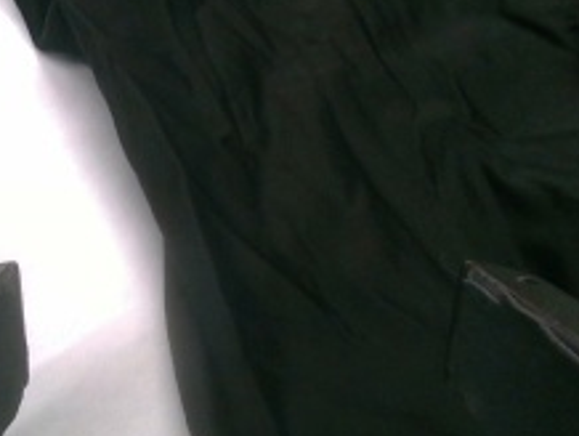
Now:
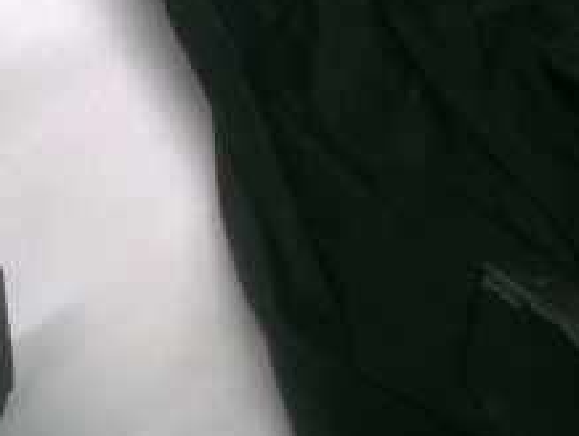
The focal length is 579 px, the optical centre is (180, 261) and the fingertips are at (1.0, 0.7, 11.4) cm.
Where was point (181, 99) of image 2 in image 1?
[131, 213]
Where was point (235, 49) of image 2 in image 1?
[182, 169]
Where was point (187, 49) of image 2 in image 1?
[136, 169]
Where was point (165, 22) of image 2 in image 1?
[114, 136]
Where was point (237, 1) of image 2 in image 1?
[187, 118]
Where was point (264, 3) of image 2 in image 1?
[214, 118]
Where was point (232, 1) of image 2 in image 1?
[181, 117]
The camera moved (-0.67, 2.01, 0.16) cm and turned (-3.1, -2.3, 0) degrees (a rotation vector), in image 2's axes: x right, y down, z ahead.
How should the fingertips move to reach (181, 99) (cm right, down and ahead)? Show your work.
Match in image 1: (131, 213)
Lens distortion: small
With the camera's turn undone = (131, 213) rotated by (3.1, 2.3, 0) degrees = (154, 181)
Parallax in y = 181 − 99 = 82 px
Pixels from centre = 181 − 261 = -80 px
Depth = (focal length × move down − pixels from centre × move ahead) ÷ parallax = (579 × 2.01 − (-80) × 0.16) ÷ 82 = (1163.79 − (-12.8)) ÷ 82 = 1176.59 ÷ 82 = 14.3 cm
Right of the camera = (x − centre x) × depth ÷ focal length = (181 − 180) × 14.3 ÷ 579 = 0.0 cm
Down from the camera = (y − centre y) × depth ÷ focal length = (99 − 261) × 14.3 ÷ 579 = -4.0 cm
Offset = (right, down, depth) − fingertips = (0.0, -4.0, 14.3) − (1.0, 0.7, 11.4) = (-1.0, -4.7, 2.9) cm
Between the fingers? no
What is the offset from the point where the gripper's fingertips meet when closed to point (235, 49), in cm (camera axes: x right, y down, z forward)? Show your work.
Match in image 1: (182, 169)
Lens distortion: small
With the camera's turn undone = (182, 169) rotated by (3.1, 2.3, 0) degrees = (205, 136)
Parallax in y = 136 − 49 = 87 px
Pixels from centre = 136 − 261 = -125 px
Depth = (focal length × move down − pixels from centre × move ahead) ÷ parallax = (579 × 2.01 − (-125) × 0.16) ÷ 87 = (1163.79 − (-20)) ÷ 87 = 1183.79 ÷ 87 = 13.6 cm
Right of the camera = (x − centre x) × depth ÷ focal length = (235 − 180) × 13.6 ÷ 579 = 1.3 cm
Down from the camera = (y − centre y) × depth ÷ focal length = (49 − 261) × 13.6 ÷ 579 = -5.0 cm
Offset = (right, down, depth) − fingertips = (1.3, -5.0, 13.6) − (1.0, 0.7, 11.4) = (0.3, -5.7, 2.2) cm
Between the fingers? no
